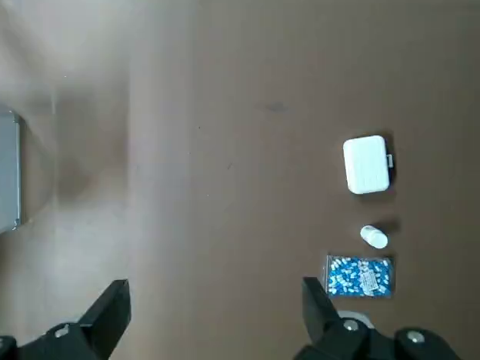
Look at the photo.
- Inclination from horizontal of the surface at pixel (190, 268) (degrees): 0
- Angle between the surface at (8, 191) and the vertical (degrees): 2
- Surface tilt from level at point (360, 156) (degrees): 7
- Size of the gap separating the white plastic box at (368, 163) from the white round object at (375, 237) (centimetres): 7.1
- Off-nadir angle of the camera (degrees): 6
